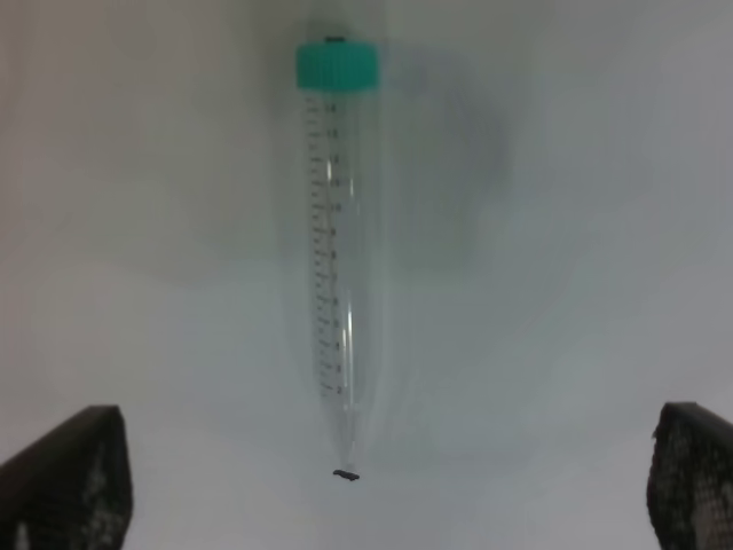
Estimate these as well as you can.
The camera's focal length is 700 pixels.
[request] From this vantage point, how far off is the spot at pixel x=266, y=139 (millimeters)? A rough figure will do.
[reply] Looks like 185 millimetres.
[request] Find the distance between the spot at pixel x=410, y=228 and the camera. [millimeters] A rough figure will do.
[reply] Around 189 millimetres.
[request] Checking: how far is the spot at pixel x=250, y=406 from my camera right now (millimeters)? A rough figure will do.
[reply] Estimated at 198 millimetres.
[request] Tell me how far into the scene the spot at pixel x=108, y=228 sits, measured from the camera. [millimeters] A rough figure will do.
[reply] I'd say 189 millimetres.
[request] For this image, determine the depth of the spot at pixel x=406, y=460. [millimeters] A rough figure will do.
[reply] Approximately 201 millimetres.
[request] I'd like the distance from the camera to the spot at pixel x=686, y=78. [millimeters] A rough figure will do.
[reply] 182 millimetres.
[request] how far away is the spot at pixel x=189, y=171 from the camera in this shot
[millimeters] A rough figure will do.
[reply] It's about 186 millimetres away.
